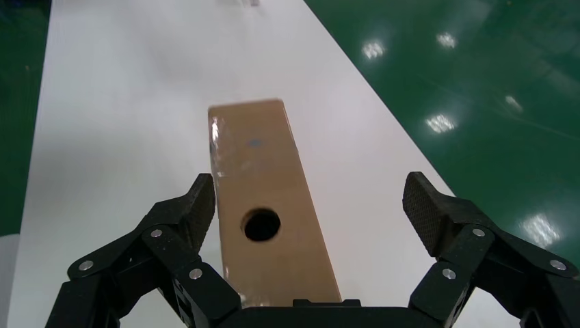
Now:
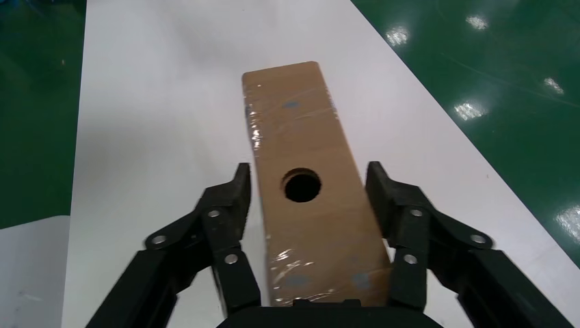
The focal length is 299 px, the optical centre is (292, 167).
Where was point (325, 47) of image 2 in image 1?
[294, 69]
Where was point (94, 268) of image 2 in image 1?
[38, 296]
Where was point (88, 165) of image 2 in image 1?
[41, 183]
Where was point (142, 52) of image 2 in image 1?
[108, 67]
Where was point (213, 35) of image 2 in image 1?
[182, 52]
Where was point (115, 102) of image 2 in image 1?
[76, 117]
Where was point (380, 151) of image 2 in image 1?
[343, 174]
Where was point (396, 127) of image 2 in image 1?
[359, 151]
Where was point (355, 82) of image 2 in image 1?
[321, 105]
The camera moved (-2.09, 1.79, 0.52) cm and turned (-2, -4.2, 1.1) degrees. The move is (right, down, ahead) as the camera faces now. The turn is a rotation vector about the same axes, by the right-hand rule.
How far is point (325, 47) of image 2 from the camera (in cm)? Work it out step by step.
Same point in image 1: (294, 69)
Lens distortion: small
Corrected for the turn = (294, 69) rotated by (2, 4.2, -1.1) degrees = (314, 57)
Parallax in x = 314 - 325 = -11 px
Pixels from centre = 314 - 292 = 22 px
Depth = (focal length * move right - pixels from centre * move ahead) / parallax = (299 * (-2.09) - 22 * 0.52) / (-11) = (-624.91 - 11.44) / (-11) = -636.35 / (-11) = 57.9 cm
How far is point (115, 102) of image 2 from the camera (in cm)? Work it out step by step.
Same point in image 1: (76, 117)
Lens distortion: small
Corrected for the turn = (76, 117) rotated by (2, 4.2, -1.1) degrees = (106, 113)
Parallax in y = 113 - 102 = 11 px
Pixels from centre = 113 - 167 = -54 px
Depth = (focal length * move down - pixels from centre * move ahead) / parallax = (299 * 1.79 - (-54) * 0.52) / 11 = (535.21 - (-28.08)) / 11 = 563.29 / 11 = 51.2 cm
